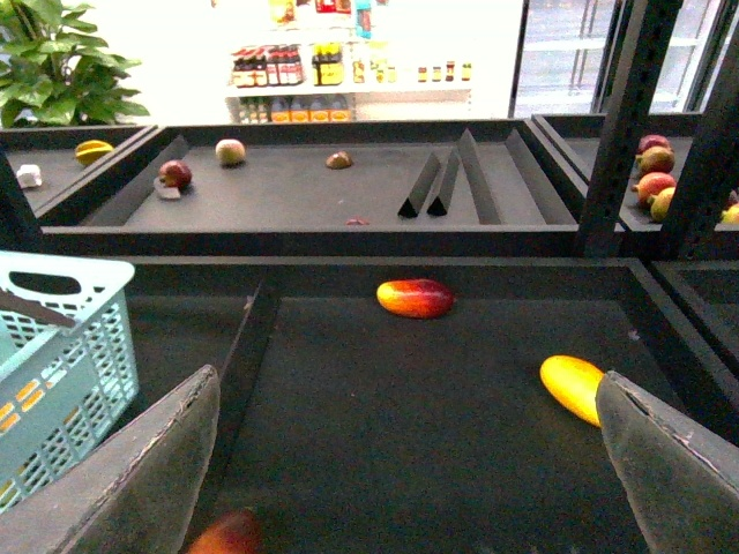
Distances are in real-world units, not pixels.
The vector from pixel 105,500 to pixel 659,191 has a length of 119.9 cm.
Measured from the camera, pixel 105,500 is 6.3 cm away.
Pixel 452,297 appears at a camera distance of 75.3 cm.
Along the camera's viewing axis, pixel 701,498 is 7.2 cm out.
